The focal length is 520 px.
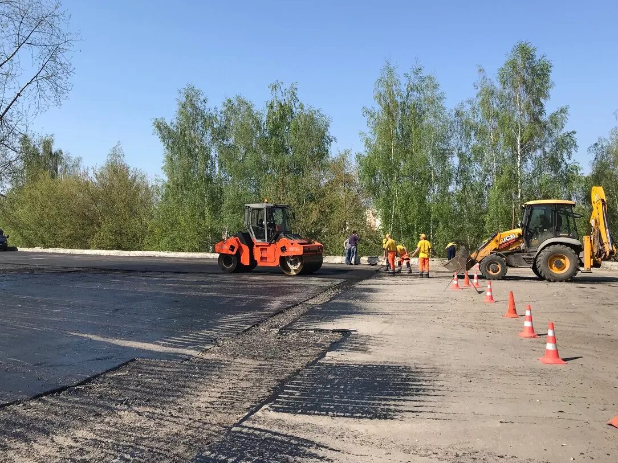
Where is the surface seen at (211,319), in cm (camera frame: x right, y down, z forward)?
(-184, 165, 983)

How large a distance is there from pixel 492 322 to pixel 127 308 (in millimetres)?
7339

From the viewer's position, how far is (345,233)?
37.2 m

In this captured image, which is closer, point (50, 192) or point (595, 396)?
point (595, 396)

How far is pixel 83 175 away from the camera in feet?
156

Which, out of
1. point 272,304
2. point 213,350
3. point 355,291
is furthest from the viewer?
point 355,291

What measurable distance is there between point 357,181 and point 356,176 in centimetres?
42

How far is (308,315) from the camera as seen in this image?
1030cm

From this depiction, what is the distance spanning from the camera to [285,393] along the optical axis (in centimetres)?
530

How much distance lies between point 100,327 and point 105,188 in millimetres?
39884

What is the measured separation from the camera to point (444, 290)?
14874mm

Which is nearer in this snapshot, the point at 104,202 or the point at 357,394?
the point at 357,394

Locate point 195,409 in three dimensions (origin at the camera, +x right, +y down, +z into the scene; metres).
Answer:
(-1.04, 1.64, 4.83)

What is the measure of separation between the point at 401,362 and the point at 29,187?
161 ft

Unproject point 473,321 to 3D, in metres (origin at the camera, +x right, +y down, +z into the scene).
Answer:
(3.02, 1.65, 9.74)

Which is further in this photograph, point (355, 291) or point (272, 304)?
point (355, 291)

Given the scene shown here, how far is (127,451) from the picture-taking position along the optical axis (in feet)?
12.6

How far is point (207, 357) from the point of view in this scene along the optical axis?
269 inches

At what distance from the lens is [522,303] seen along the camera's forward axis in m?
12.2

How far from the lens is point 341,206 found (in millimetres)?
36824

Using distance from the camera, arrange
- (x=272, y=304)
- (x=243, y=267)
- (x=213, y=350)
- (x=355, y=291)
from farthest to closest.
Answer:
1. (x=243, y=267)
2. (x=355, y=291)
3. (x=272, y=304)
4. (x=213, y=350)

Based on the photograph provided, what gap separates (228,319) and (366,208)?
2934cm

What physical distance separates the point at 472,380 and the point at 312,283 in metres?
11.0
